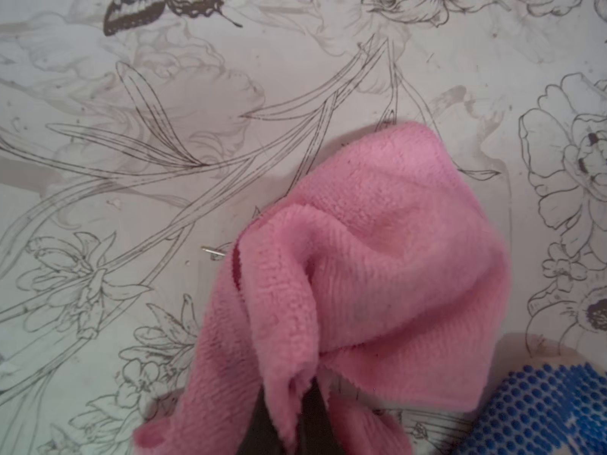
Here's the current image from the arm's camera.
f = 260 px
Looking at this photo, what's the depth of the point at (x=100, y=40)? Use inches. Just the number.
4.6

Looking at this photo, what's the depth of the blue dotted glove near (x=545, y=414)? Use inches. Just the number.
4.5

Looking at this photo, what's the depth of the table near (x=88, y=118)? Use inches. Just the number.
4.4

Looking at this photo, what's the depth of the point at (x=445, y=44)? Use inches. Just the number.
6.0

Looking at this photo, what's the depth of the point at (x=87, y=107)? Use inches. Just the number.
4.4

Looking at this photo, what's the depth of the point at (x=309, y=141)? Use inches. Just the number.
5.1

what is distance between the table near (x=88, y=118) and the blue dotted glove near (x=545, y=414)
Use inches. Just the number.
9.2

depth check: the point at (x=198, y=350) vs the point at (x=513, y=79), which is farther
point at (x=513, y=79)

